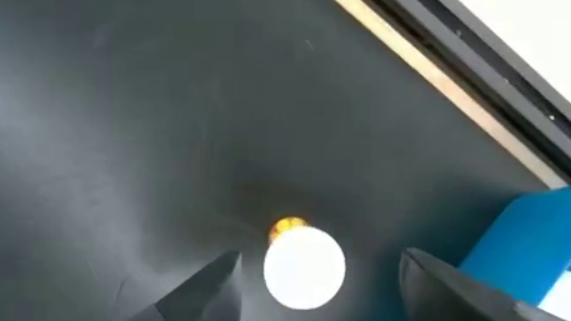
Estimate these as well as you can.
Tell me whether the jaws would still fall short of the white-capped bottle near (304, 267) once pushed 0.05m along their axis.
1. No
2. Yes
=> 1
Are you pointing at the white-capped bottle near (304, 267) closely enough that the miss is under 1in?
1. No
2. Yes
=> 2
